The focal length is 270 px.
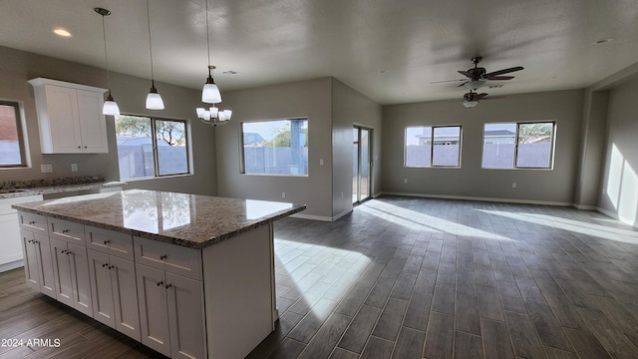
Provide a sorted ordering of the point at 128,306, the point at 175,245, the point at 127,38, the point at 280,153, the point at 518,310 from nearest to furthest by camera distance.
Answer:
the point at 175,245, the point at 128,306, the point at 518,310, the point at 127,38, the point at 280,153

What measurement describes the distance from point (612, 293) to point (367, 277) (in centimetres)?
241

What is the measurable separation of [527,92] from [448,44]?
471 centimetres

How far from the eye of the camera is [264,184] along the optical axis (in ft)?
20.8

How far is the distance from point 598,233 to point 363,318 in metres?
4.86

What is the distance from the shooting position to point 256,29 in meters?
3.20

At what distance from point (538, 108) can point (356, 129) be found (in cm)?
458

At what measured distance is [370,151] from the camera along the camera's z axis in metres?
7.96

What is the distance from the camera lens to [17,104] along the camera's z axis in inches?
151

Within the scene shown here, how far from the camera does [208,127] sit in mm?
6680

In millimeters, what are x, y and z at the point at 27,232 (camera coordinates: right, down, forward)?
(-2775, 508, 2609)

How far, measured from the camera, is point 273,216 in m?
1.99

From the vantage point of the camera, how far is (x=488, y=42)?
12.0 feet

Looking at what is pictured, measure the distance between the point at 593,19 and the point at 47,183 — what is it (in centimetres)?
732

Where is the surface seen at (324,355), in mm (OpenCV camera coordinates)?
(39, 1251, 1949)

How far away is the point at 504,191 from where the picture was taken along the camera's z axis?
742cm

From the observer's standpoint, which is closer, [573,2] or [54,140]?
[573,2]

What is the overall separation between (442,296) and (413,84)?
461 cm

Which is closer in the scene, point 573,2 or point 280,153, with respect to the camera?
point 573,2

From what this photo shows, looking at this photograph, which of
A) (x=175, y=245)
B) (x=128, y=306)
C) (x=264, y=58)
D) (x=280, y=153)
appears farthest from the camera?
(x=280, y=153)

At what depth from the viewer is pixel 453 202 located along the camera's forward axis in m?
7.36

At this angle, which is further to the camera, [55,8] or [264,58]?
[264,58]

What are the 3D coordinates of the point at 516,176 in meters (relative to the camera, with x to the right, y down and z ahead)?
(5.23, -0.09, 7.25)
